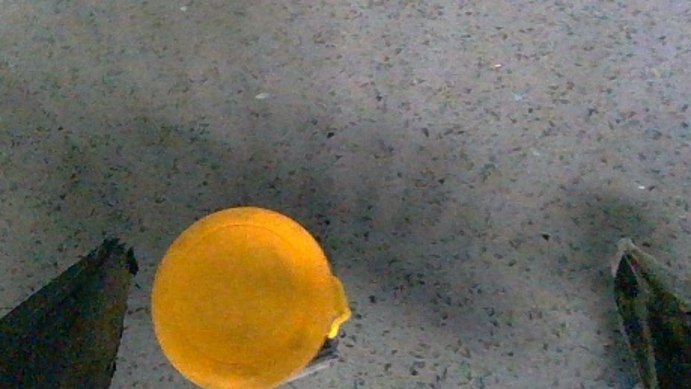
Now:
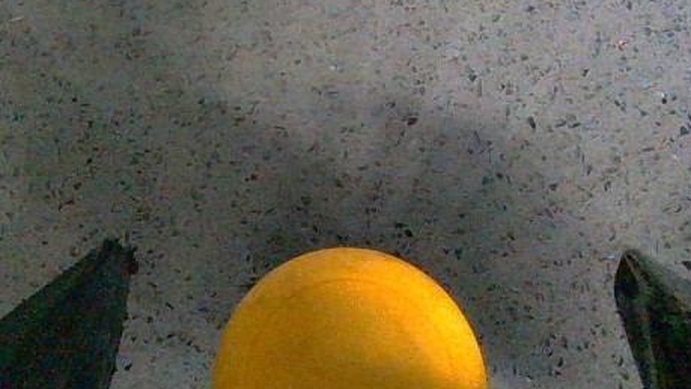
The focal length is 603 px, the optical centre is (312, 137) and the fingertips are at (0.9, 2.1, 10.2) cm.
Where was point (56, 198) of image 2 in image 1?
[46, 206]
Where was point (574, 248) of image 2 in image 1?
[457, 227]
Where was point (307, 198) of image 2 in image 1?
[247, 198]
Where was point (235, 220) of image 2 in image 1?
[190, 218]
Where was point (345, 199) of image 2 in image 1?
[277, 197]
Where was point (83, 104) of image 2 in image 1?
[67, 132]
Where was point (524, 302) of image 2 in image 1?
[417, 271]
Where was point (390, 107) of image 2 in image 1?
[313, 124]
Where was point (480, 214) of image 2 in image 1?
[385, 205]
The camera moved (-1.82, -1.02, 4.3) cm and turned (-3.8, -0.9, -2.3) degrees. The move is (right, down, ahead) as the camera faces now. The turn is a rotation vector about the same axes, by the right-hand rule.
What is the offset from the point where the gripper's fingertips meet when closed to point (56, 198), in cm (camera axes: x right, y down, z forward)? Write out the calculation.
Match in image 1: (46, 206)
Lens distortion: small
Without the rotation = (46, 206) rotated by (3.8, 0.9, 2.3) degrees = (57, 155)
Disparity in y = 155 - 198 = -43 px
Pixels from centre = 155 - 137 = 18 px
Depth = (focal length × move down - pixels from centre × move ahead) / disparity = (603 × (-1.02) - 18 × 4.3) / (-43) = (-615.06 - 77.4) / (-43) = -692.46 / (-43) = 16.1 cm
Right of the camera = (x - centre x) × depth / focal length = (56 - 312) × 16.1 / 603 = -6.8 cm
Down from the camera = (y - centre y) × depth / focal length = (198 - 137) × 16.1 / 603 = 1.6 cm
Offset = (right, down, depth) - fingertips = (-6.8, 1.6, 16.1) - (0.9, 2.1, 10.2) = (-7.7, -0.5, 5.9) cm
Would closing now pinch that exact spot? no
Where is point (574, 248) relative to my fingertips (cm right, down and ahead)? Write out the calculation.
Match in image 1: (457, 227)
Lens distortion: small
Without the rotation = (457, 227) rotated by (3.8, 0.9, 2.3) degrees = (463, 193)
Disparity in x = 463 - 574 = -111 px
Pixels from centre = 463 - 312 = 151 px
Depth = (focal length × move right - pixels from centre × move ahead) / disparity = (603 × (-1.82) - 151 × 4.3) / (-111) = (-1097.46 - 649.3) / (-111) = -1746.76 / (-111) = 15.7 cm
Right of the camera = (x - centre x) × depth / focal length = (574 - 312) × 15.7 / 603 = 6.8 cm
Down from the camera = (y - centre y) × depth / focal length = (248 - 137) × 15.7 / 603 = 2.9 cm
Offset = (right, down, depth) - fingertips = (6.8, 2.9, 15.7) - (0.9, 2.1, 10.2) = (5.9, 0.8, 5.5) cm
Would closing now pinch that exact spot? no
